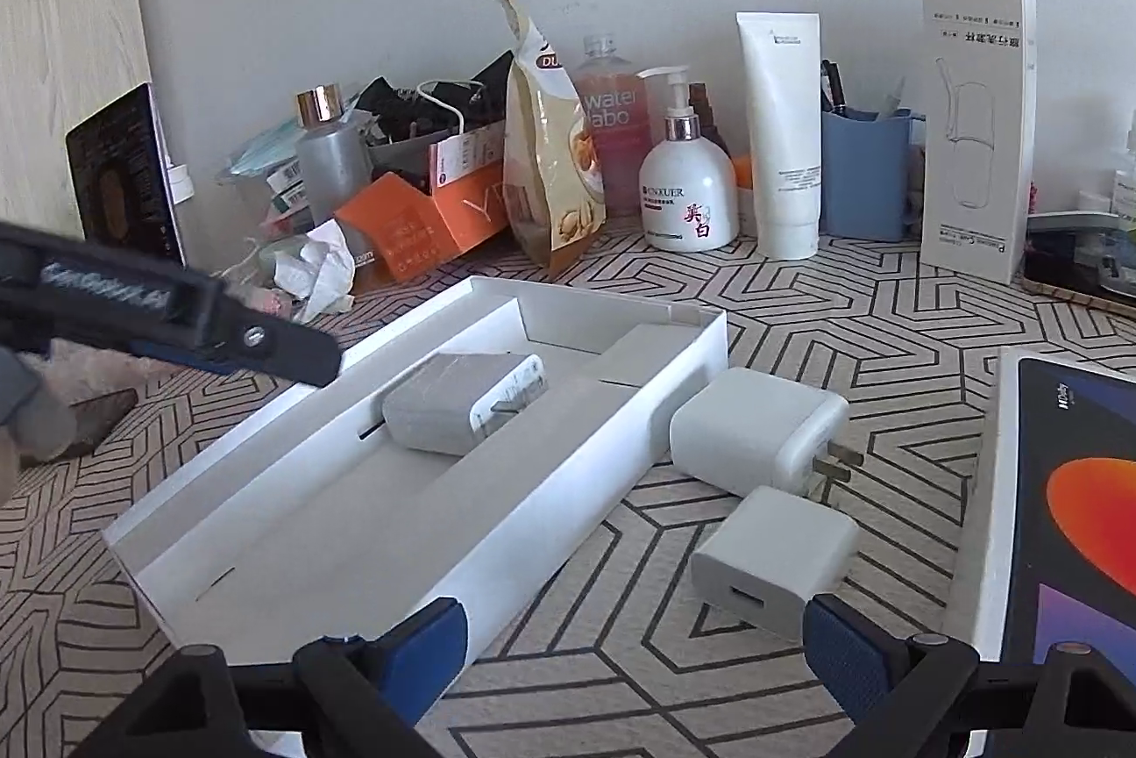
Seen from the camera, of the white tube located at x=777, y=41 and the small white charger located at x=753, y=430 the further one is the white tube.
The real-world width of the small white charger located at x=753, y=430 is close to 6.1 centimeters.
